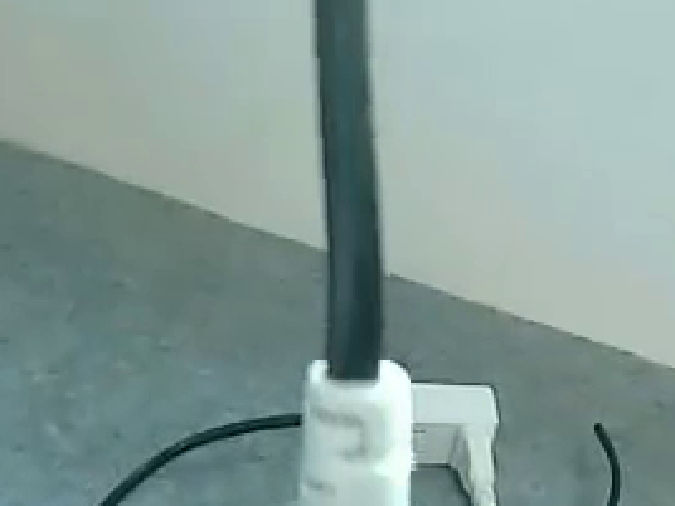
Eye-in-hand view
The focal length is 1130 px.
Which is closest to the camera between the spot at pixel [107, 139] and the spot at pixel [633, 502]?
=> The spot at pixel [633, 502]
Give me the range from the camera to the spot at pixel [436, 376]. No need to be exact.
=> 20 inches
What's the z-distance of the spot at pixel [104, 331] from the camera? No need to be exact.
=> 20 inches
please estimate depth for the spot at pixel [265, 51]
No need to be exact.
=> 22 inches
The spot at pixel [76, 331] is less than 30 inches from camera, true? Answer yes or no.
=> Yes
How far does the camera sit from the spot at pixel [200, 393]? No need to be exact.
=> 19 inches
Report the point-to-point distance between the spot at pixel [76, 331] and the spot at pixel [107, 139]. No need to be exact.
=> 7 inches
